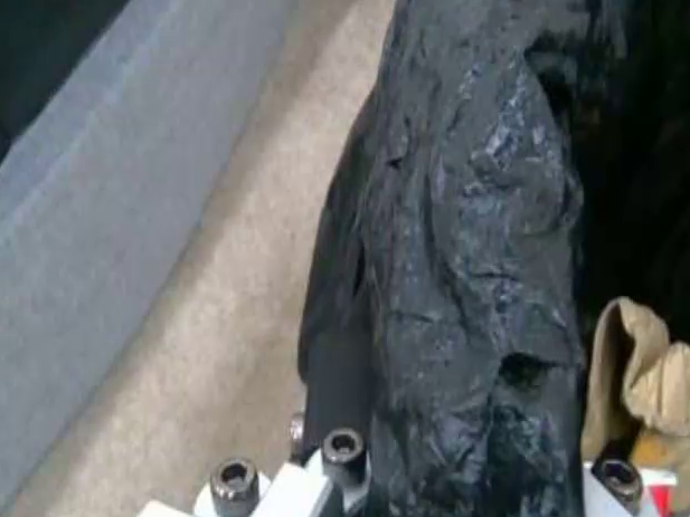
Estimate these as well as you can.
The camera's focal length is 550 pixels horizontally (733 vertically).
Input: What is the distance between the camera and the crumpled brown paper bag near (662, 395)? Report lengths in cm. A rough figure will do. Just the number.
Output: 21
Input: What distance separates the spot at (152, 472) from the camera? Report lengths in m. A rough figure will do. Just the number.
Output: 0.48
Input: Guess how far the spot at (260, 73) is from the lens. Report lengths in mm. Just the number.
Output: 665
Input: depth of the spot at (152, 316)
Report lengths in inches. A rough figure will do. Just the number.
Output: 22
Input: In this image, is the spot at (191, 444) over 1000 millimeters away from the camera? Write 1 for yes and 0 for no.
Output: 0
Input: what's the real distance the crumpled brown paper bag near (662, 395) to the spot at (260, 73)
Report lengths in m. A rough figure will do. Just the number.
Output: 0.55
